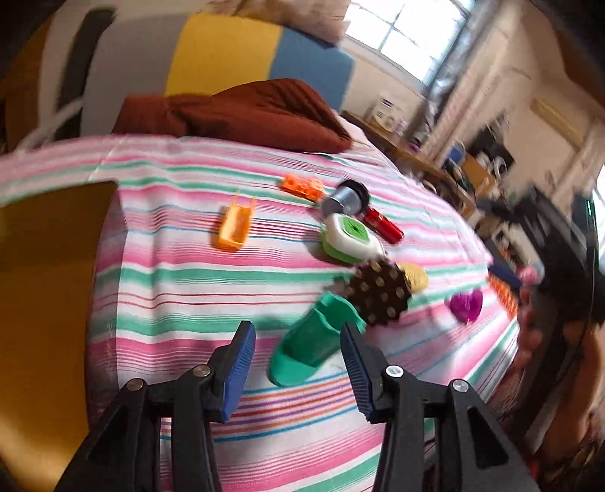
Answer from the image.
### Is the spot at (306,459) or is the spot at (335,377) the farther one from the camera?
The spot at (335,377)

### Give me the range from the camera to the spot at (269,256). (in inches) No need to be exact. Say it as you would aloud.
Nine inches

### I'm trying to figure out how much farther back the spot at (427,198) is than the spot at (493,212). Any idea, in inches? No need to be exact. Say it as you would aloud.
Eighteen inches

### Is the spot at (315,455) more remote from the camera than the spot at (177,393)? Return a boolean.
True

